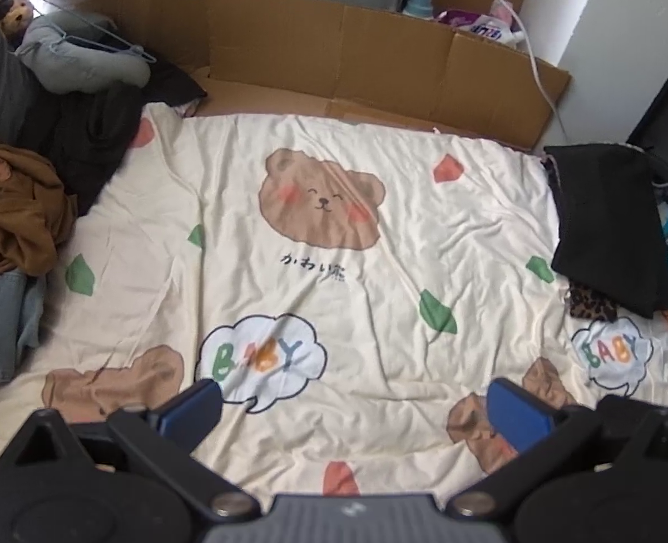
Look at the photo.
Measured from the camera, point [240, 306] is 0.554 m away.
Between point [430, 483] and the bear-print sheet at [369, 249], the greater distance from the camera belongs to the bear-print sheet at [369, 249].
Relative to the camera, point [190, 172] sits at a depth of 0.653 m.
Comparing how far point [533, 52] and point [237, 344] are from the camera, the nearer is point [237, 344].
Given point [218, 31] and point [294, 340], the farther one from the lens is point [218, 31].
